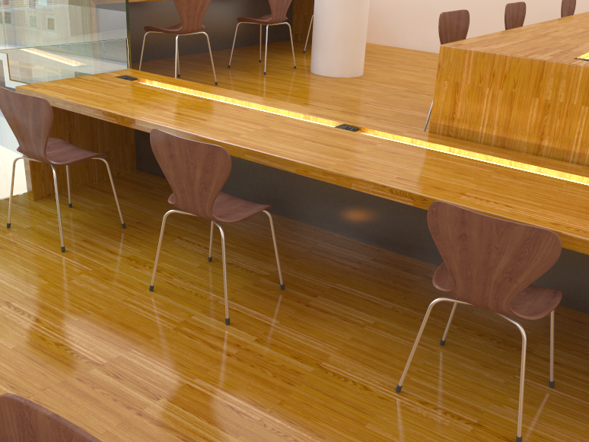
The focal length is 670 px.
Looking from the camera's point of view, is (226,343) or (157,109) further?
(157,109)

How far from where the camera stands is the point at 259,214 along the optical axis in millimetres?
3610

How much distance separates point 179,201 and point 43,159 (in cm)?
83

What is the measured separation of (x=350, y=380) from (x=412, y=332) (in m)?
0.42

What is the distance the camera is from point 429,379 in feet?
7.59

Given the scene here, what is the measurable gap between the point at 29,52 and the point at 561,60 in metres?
2.56

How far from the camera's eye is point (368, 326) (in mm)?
2614

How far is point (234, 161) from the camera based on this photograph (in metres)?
3.68

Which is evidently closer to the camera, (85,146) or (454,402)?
(454,402)

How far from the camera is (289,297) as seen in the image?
280cm

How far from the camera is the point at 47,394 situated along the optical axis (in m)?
2.14

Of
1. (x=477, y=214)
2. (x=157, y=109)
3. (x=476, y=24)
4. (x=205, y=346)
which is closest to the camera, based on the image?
(x=477, y=214)

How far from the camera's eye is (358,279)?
2.97 metres

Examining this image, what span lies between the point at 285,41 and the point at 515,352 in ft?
16.6

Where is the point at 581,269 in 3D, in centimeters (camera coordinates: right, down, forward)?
(118, 20, 275)

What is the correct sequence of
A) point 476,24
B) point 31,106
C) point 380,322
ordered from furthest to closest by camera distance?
point 476,24 → point 31,106 → point 380,322

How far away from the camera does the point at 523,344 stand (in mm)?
1957

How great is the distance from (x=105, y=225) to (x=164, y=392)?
1.40m

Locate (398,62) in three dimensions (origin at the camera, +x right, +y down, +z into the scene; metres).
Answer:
(0.93, -1.42, 6.07)

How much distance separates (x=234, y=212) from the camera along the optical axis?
264 cm

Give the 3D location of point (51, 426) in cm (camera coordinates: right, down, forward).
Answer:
(-37, 31, 102)

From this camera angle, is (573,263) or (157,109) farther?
(157,109)

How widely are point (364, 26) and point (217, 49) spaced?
1.53 metres
